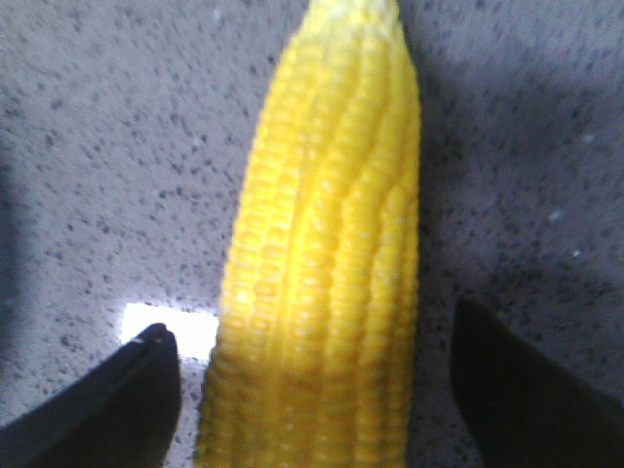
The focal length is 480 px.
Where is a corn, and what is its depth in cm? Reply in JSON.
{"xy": [308, 385], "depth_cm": 10.0}
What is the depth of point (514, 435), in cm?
8.8
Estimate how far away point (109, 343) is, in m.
0.157
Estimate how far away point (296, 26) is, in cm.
15.6
